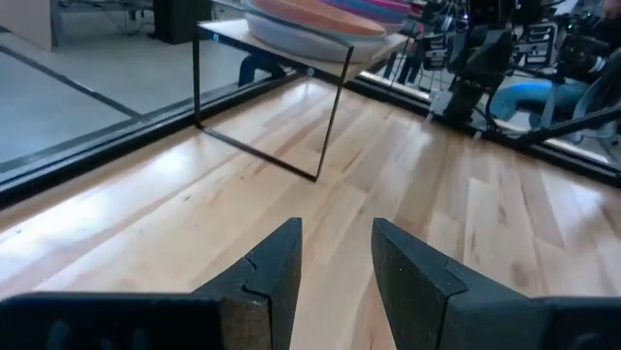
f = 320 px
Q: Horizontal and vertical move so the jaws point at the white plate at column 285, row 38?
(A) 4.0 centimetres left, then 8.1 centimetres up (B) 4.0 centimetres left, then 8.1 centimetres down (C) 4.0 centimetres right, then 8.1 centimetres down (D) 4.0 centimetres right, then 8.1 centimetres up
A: (A) 4.0 centimetres left, then 8.1 centimetres up
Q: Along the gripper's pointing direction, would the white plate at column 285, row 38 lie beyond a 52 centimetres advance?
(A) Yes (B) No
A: (B) No
